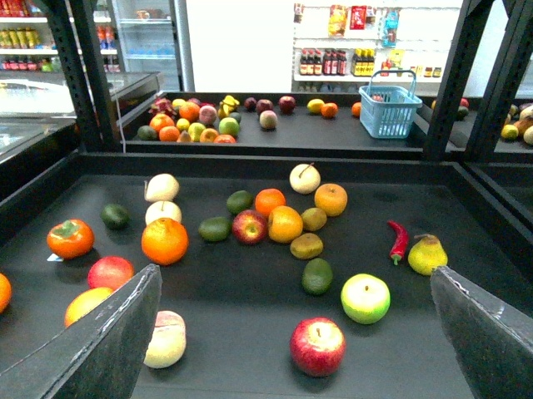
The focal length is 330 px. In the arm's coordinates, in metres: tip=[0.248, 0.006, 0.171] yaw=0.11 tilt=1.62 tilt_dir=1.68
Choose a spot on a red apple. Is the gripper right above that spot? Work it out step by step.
Red apple: at (317, 340)
Where the gripper would land: below the image
Gap right in the image ≈ 0.060 m
Gap up in the image ≈ 0.265 m
Image right, in the arm's axes = (cos(yaw), sin(yaw)) = (cos(0.11), sin(0.11)) = (0.994, 0.110)
Image up, in the arm's axes = (-sin(yaw), cos(yaw)) = (-0.110, 0.994)
Move = gap right × image right + gap up × image up = 0.060 × (0.994, 0.110) + 0.265 × (-0.110, 0.994) = (0.030, 0.270) m
Goal = tip + move = (0.248, 0.006) + (0.030, 0.270) = (0.278, 0.276) m
Length of the move = √(0.030² + 0.270²) = 0.272 m
Lined up (within 0.02 m)? 0.272 ≥ 0.02, so no
